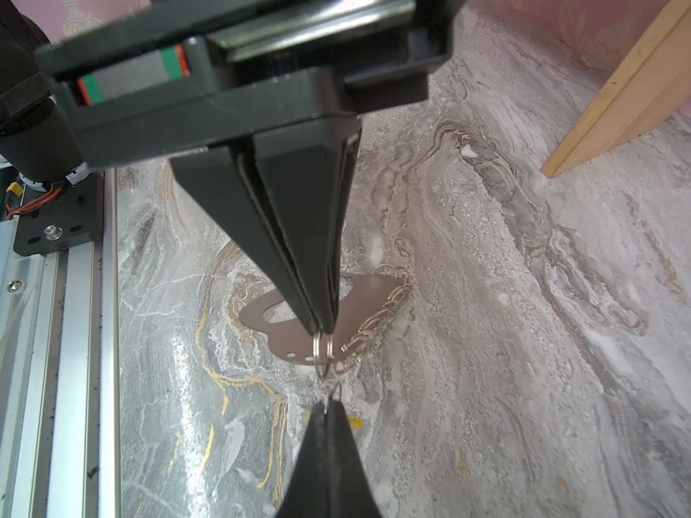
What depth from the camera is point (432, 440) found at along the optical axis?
0.669ft

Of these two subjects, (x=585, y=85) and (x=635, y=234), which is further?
(x=585, y=85)

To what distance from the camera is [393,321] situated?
0.243 m

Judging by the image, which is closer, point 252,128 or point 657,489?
point 252,128

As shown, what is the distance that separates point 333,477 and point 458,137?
1.247 ft

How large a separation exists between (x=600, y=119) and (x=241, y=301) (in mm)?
360

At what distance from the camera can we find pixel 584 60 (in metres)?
0.477

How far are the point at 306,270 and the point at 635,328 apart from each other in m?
0.301

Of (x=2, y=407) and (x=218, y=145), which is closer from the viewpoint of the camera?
(x=218, y=145)

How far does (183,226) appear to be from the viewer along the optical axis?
276mm

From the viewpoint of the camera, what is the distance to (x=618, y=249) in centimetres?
29.5

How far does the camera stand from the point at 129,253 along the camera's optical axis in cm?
25.8

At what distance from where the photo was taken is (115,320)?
0.228 meters

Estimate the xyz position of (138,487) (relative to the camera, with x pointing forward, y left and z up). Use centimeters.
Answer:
(17.8, 13.1, -13.5)

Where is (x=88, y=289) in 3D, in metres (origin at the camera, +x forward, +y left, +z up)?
(0.239, 0.224, -0.024)

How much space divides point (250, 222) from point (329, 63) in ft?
0.141

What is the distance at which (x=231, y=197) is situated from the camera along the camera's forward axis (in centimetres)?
7.5

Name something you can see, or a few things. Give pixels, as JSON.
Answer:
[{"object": "flat keyring", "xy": [289, 341]}, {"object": "yellow-tagged keys", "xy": [353, 423]}]
